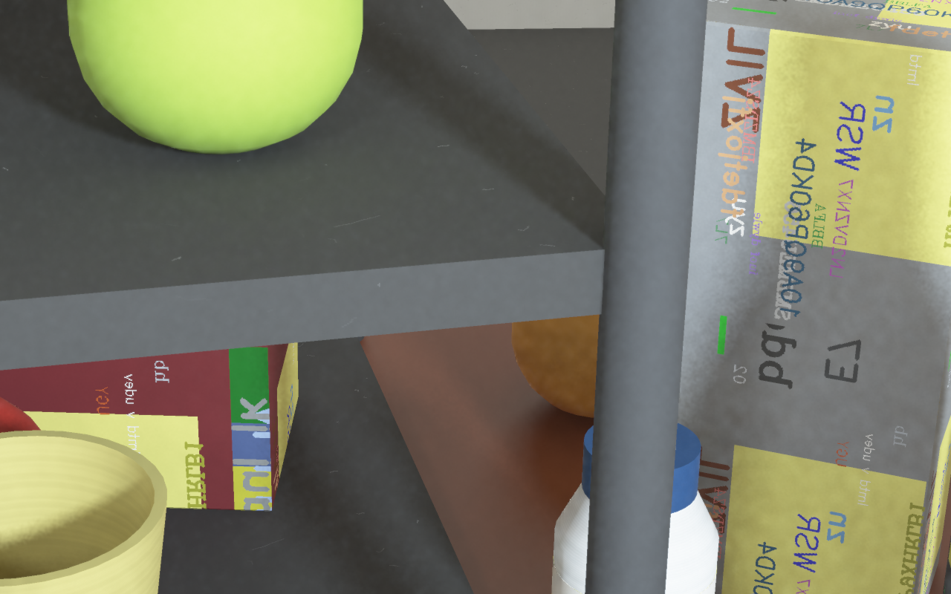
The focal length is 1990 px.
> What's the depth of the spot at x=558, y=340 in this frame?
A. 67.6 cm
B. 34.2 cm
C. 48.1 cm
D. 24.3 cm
A.
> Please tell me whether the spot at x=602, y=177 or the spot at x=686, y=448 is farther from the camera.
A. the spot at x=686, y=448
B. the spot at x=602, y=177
B.
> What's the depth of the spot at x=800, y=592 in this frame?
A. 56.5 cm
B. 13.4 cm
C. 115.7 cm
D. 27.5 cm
A.
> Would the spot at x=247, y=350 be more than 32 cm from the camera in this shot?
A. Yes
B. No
A.
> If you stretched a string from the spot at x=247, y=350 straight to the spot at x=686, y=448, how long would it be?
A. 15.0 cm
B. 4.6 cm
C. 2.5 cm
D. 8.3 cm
A.
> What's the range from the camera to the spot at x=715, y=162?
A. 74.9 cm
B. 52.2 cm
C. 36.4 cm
B.
